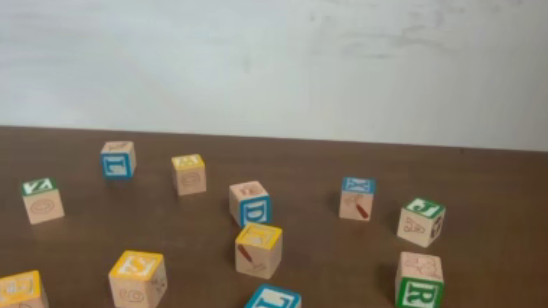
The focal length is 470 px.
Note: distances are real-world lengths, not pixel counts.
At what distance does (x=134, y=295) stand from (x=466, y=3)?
0.469 meters

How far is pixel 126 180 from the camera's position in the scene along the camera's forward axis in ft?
1.705

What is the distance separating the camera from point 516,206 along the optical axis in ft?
1.570

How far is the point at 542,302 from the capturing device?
347 mm

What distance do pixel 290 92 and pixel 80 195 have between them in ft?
0.915

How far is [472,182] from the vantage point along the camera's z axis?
52.8cm

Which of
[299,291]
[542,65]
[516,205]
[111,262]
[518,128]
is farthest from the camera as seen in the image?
[518,128]

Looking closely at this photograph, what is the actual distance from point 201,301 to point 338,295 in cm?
10.5

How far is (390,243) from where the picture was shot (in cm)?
41.6

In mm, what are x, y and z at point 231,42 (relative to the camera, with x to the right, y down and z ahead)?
(-51, -135, 584)

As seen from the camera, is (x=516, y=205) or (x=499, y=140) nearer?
(x=516, y=205)

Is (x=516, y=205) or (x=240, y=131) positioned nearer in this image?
(x=516, y=205)

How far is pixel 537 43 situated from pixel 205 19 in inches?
15.43

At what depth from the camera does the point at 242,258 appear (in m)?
0.372

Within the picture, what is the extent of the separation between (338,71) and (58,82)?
0.363 metres

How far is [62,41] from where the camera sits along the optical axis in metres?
0.600

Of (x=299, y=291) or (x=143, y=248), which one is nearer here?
(x=299, y=291)

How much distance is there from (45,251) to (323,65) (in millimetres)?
372

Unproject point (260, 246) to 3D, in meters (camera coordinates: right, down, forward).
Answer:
(-0.011, 0.073, 0.361)

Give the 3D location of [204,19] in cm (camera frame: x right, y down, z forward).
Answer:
(-8.3, -16.0, 57.6)

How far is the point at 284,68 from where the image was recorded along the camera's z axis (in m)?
0.592

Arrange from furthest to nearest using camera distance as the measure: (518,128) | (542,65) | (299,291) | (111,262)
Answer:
(518,128)
(542,65)
(111,262)
(299,291)

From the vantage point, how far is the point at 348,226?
44.0cm
